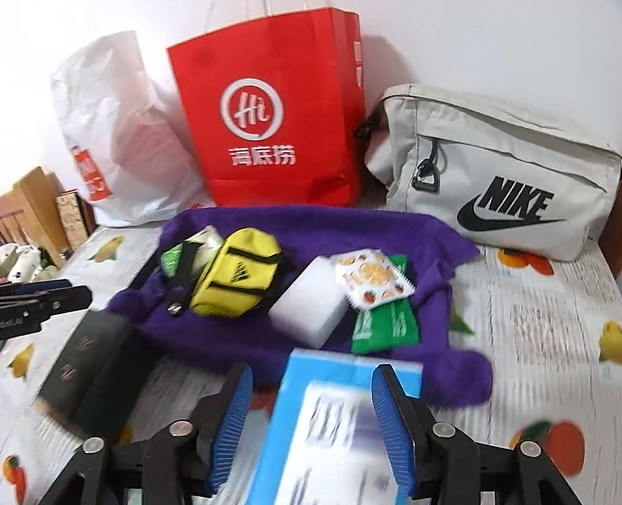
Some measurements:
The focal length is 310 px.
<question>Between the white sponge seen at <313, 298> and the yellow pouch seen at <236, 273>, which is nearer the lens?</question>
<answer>the white sponge</answer>
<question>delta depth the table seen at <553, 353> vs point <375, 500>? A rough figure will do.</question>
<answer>10 cm</answer>
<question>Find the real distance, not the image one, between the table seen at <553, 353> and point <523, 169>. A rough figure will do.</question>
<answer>20 cm</answer>
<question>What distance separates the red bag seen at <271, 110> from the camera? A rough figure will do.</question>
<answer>34 cm</answer>
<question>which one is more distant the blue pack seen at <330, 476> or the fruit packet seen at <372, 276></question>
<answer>the fruit packet</answer>
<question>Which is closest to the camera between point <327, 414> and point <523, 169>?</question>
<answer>point <327, 414></answer>
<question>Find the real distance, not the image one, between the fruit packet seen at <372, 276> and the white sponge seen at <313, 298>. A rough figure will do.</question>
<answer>6 cm</answer>
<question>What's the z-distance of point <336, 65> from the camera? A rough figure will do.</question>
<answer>29 cm</answer>
